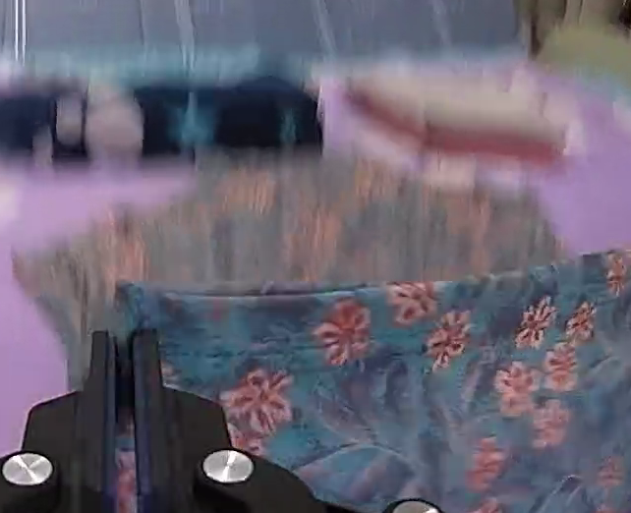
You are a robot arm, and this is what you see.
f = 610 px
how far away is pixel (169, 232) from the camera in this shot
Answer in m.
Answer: about 0.467 m
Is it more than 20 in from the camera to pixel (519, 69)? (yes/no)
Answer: yes
